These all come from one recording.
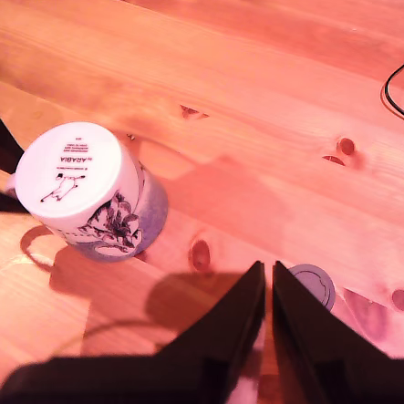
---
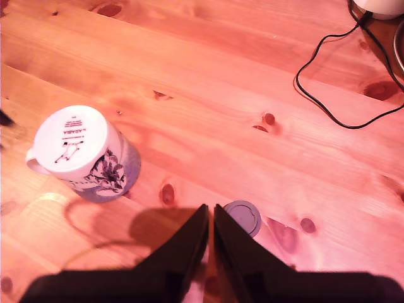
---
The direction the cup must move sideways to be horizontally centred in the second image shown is right.
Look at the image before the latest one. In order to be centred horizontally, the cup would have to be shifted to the right.
